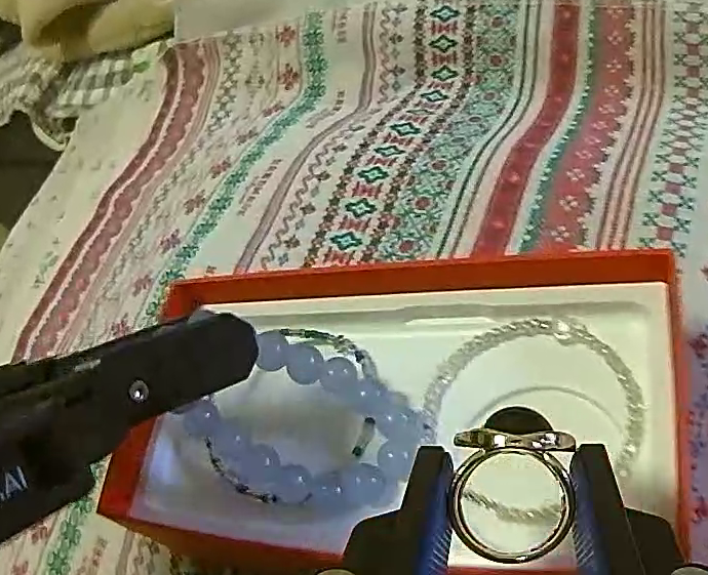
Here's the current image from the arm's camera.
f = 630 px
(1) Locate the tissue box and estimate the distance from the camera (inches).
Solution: Not found.
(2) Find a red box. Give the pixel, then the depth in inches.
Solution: 409,281, 8.0 inches
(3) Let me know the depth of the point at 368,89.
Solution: 14.5 inches.
